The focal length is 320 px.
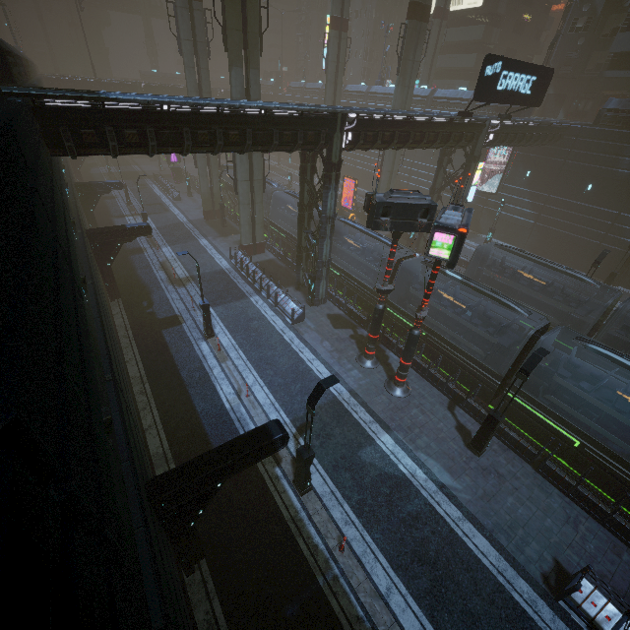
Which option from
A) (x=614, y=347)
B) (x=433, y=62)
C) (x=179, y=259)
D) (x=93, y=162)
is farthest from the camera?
(x=93, y=162)

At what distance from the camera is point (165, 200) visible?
133 feet

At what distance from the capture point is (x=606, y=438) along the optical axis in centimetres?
1368

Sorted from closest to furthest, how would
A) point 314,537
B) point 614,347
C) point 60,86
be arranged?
point 314,537 → point 614,347 → point 60,86

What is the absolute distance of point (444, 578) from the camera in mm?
10359

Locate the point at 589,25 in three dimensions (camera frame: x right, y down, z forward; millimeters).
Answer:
(29563, -31262, 33969)

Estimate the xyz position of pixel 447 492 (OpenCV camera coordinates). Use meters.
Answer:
(5.32, 7.13, 12.65)

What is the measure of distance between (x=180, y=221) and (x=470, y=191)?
1145 inches

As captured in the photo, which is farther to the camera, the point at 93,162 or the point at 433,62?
the point at 93,162

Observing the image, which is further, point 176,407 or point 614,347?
point 614,347

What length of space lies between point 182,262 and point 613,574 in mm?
30226

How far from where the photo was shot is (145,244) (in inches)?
1160

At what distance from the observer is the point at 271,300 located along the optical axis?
75.8 feet

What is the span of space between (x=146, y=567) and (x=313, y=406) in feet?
17.1

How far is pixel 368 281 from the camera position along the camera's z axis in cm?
2386

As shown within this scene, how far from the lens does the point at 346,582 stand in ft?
33.2

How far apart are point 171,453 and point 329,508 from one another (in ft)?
22.4

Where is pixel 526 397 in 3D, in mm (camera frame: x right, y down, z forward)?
(9824, 3824, 14656)

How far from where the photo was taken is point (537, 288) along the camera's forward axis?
19.8 meters

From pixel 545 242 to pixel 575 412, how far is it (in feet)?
88.1

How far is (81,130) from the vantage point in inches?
429

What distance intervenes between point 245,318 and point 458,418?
1392cm

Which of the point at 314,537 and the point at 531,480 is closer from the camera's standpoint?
the point at 314,537
